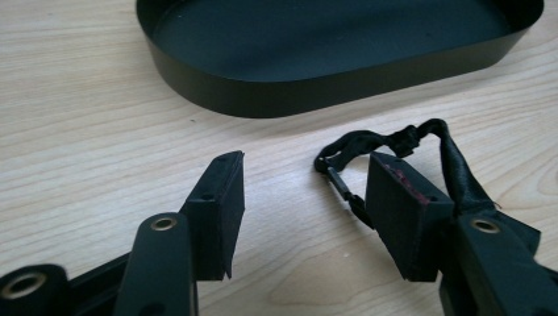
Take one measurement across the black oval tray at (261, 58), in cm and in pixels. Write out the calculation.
Actual span: about 23.7 cm
Opposite edges: (154, 58), (500, 58)
Span in pixels = 500 - 154 = 346 px
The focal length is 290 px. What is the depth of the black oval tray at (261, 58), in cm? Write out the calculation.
Depth = focal length * actual span / span in pixels = 290 * 23.7 / 346 = 19.9 cm
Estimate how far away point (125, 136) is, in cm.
15.9
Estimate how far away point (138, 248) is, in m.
0.060
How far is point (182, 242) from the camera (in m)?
0.061
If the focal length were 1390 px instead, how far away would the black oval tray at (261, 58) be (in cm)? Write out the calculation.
Depth = focal length * actual span / span in pixels = 1390 * 23.7 / 346 = 95.2 cm
